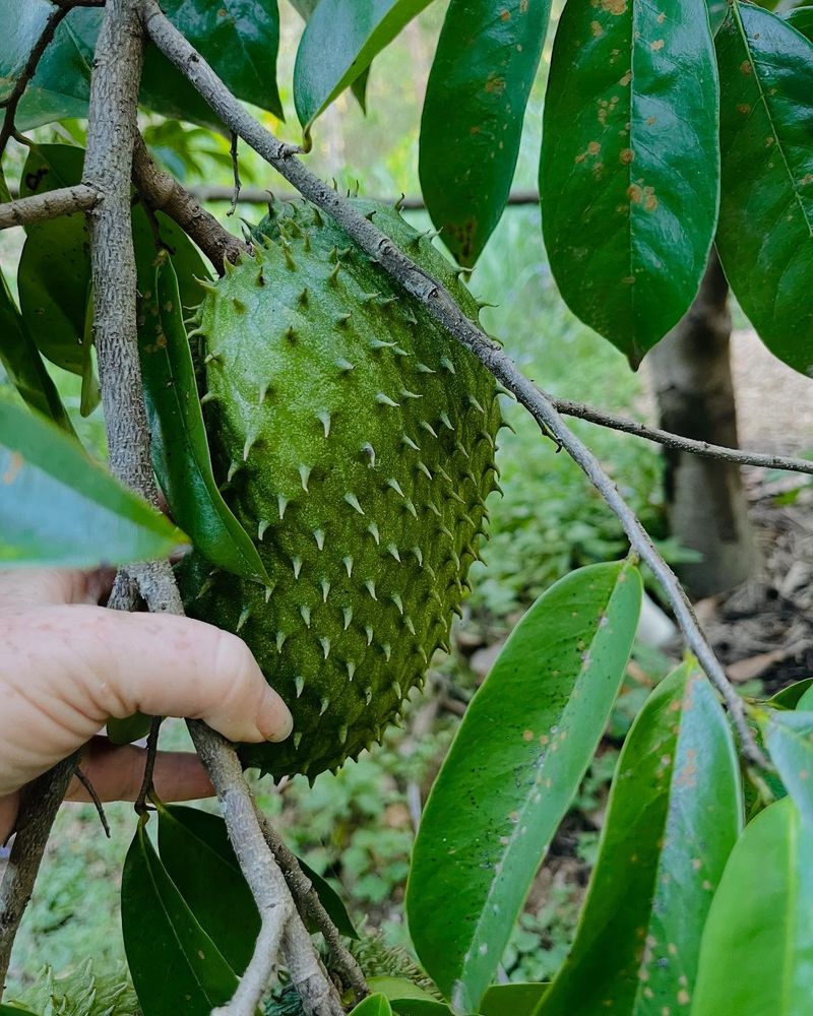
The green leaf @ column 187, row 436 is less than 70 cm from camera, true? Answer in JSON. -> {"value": true}
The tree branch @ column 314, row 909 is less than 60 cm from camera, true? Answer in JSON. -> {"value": true}
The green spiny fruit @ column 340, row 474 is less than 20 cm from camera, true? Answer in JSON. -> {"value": false}
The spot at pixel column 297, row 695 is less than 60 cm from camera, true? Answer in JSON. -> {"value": true}
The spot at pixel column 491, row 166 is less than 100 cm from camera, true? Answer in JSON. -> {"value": true}
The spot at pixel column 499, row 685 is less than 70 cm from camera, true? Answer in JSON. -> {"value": true}
